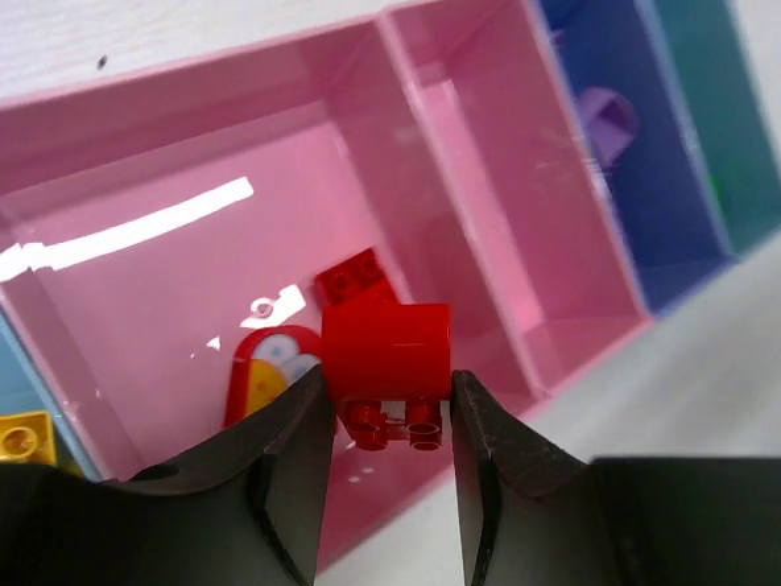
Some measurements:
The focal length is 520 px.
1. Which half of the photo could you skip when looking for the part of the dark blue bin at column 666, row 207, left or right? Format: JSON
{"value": "left"}
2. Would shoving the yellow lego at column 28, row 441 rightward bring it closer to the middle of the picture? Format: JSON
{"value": "yes"}
